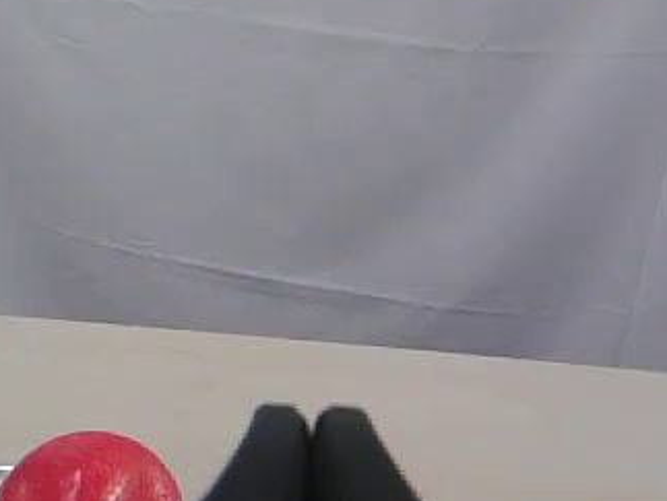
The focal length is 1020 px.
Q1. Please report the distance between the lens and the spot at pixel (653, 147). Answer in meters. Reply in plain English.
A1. The camera sees the spot at pixel (653, 147) at a depth of 0.996 meters.

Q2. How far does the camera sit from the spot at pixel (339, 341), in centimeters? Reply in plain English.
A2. In camera coordinates, the spot at pixel (339, 341) has a depth of 113.0 centimeters.

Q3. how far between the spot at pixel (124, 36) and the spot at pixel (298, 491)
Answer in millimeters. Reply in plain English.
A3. Between the spot at pixel (124, 36) and the spot at pixel (298, 491), the distance is 997 millimeters.

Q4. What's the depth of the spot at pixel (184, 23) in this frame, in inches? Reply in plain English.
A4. The z-distance from the camera to the spot at pixel (184, 23) is 40.5 inches.

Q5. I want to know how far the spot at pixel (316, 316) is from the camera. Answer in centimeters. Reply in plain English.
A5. From the viewpoint of this photo, the spot at pixel (316, 316) is 112.4 centimeters away.

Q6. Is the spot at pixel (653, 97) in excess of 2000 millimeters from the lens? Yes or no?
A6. no

